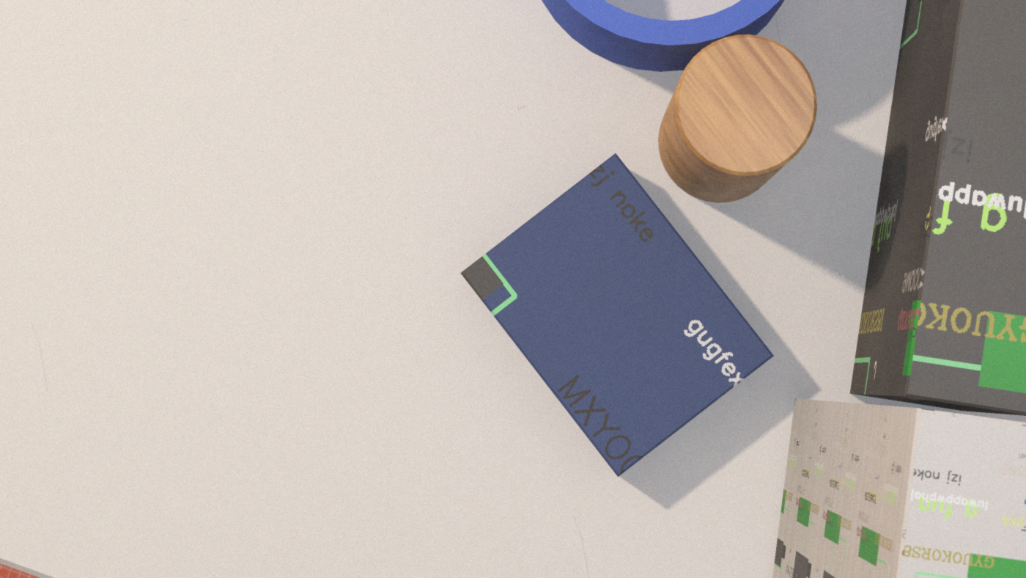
If you measured straight from the box at [617, 315] to point [121, 451] with a ruler, what would you get? [mm] Reply in plain English.
Answer:
Roughly 169 millimeters in a straight line.
What distance separates the box at [617, 315] from the camera? [mm] Reply in plain English.
Answer:
About 578 millimeters from the camera.
Say the depth of the cylinder at [736, 118]. [mm] Reply in plain English.
Answer:
Close to 520 millimeters.
What's the range from the camera to point [823, 247]? [mm] Reply in plain English.
Answer:
I'd estimate 599 millimeters.
Measure the cylinder at [736, 118] to point [823, 247], straight line. [mm] Reply in plain English.
Answer:
Straight line: 94 millimeters.
